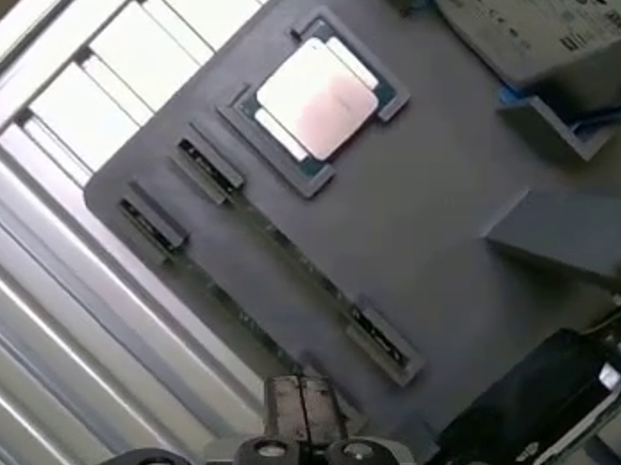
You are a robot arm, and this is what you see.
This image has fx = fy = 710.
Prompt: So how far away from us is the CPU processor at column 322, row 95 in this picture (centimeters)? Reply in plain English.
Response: 30.0 cm.

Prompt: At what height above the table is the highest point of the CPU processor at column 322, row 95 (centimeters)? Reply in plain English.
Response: It reaches 2.2 cm.

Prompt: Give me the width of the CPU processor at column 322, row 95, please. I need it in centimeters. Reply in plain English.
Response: 4.8 cm wide.

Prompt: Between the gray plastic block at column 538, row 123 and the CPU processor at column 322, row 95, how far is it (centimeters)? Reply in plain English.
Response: roughly 8.9 cm

